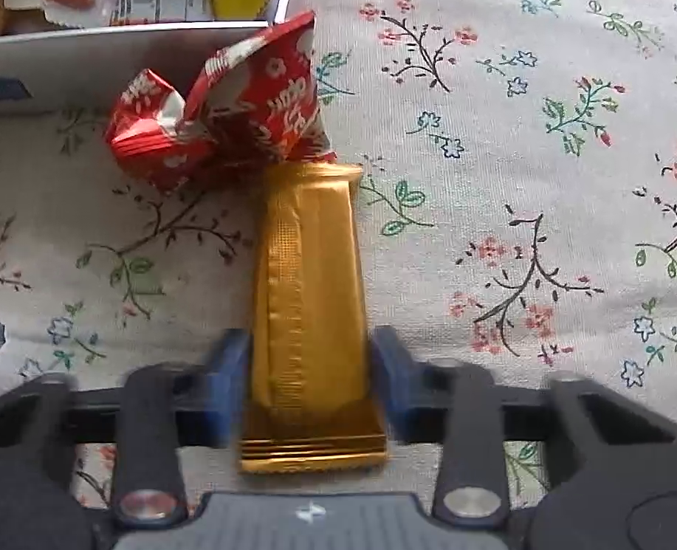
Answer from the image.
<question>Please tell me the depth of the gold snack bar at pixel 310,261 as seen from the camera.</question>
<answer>15.1 centimetres</answer>
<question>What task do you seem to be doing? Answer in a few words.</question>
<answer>Grasping a gold-wrapped bar</answer>
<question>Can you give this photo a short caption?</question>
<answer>Gripper around a gold packet on floral cloth</answer>
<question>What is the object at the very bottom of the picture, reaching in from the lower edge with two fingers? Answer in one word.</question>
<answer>Gripper</answer>
